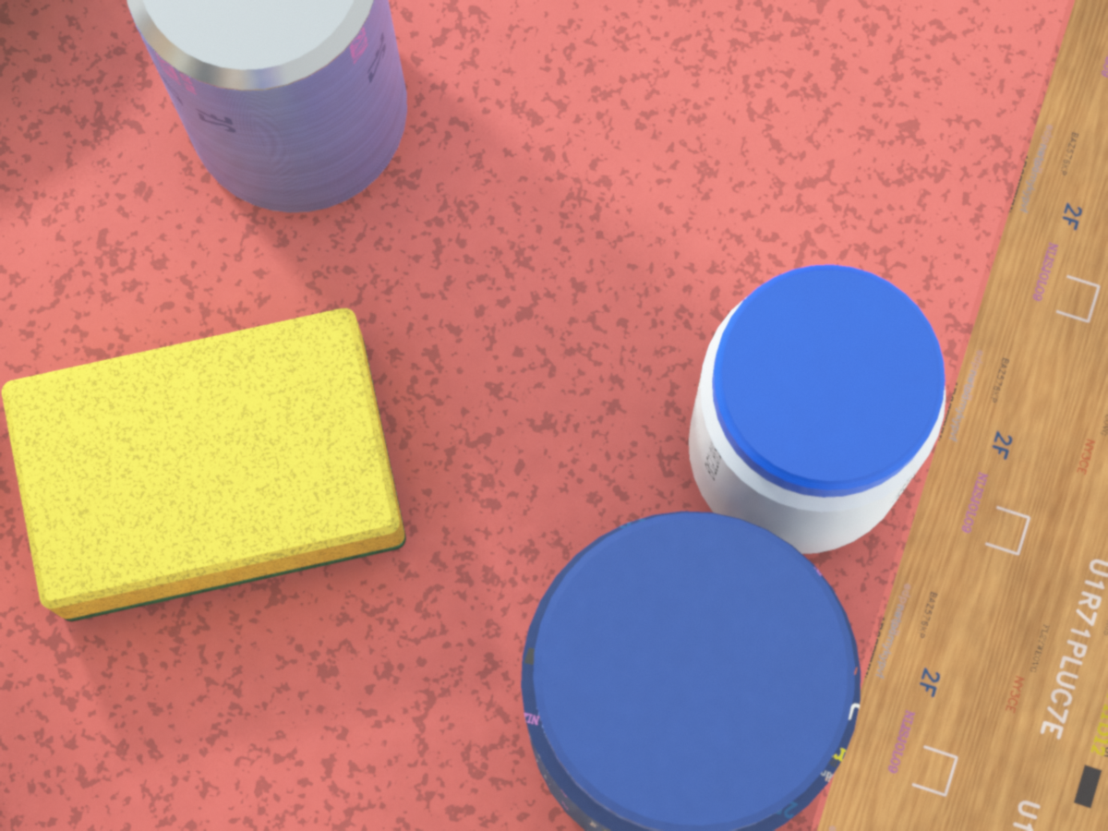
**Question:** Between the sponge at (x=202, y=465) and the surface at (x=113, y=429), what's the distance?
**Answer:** ~0.028 m

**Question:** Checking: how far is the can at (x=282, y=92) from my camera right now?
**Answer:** ~0.673 m

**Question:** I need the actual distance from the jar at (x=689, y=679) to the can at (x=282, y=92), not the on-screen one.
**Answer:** ~0.183 m

